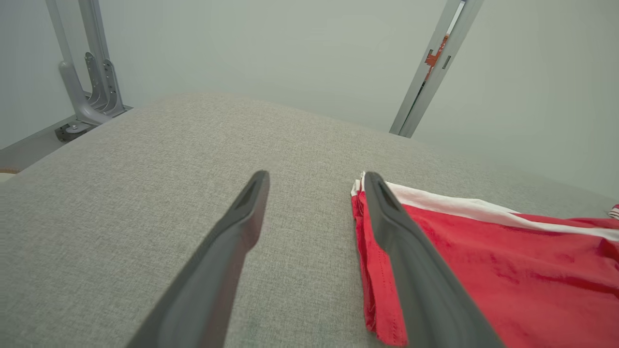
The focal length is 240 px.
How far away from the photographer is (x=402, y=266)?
7.0cm

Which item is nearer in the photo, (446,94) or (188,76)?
(446,94)

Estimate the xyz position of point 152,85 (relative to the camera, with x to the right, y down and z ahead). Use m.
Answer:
(-0.541, -0.275, 0.796)

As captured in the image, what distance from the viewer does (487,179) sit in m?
0.373

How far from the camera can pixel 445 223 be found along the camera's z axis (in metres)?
0.248

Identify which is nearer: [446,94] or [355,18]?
[355,18]

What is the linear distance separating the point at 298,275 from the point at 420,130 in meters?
0.694

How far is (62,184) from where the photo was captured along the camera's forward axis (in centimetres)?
21.3

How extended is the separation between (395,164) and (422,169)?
45 millimetres

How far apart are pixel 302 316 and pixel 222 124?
270mm

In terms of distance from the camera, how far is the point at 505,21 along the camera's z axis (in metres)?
0.554

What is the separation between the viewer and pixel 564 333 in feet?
0.583

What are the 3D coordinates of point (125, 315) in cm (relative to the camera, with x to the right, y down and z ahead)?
(-12.1, 9.9, 14.7)

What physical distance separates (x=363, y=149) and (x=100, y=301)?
331 millimetres

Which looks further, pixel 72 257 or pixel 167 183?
pixel 167 183

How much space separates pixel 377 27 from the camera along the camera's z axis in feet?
1.981

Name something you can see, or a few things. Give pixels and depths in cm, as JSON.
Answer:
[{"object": "garment", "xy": [508, 261], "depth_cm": 22.3}]

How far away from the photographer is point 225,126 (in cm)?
33.9
